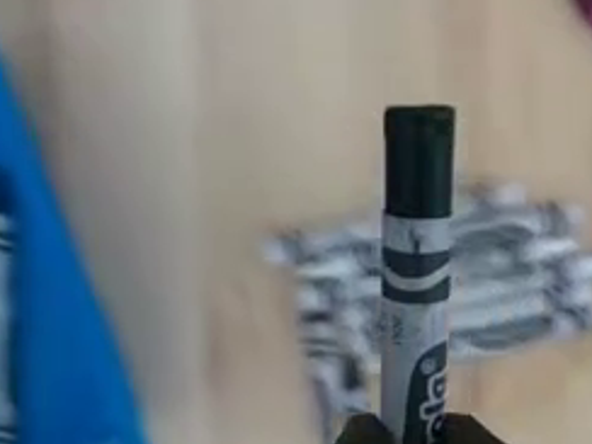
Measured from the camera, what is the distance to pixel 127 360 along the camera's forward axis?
0.837 ft

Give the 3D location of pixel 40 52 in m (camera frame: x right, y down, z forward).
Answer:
(-0.076, -0.050, 0.249)

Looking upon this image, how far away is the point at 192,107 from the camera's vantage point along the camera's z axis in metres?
0.251

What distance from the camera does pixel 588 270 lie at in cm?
25.4

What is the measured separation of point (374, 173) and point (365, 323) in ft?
0.158

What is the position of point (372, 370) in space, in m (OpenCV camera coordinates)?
(0.025, 0.048, 0.251)

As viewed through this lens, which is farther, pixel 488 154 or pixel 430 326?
pixel 488 154

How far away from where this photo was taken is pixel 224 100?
0.252m

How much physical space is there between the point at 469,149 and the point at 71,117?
0.409 ft

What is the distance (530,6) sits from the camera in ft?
0.829

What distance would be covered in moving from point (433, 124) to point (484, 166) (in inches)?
6.80

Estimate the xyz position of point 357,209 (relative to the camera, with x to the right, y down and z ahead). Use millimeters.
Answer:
(20, -3, 255)

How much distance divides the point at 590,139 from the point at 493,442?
0.187m

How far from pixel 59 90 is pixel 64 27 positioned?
19mm

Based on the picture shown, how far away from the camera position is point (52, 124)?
25.0 cm

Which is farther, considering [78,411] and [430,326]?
[78,411]

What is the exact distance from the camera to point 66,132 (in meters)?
0.251

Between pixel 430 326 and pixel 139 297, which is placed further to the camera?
pixel 139 297

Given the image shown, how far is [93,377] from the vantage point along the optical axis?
253 mm

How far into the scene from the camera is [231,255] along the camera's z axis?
254mm

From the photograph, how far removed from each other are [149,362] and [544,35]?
0.540 ft
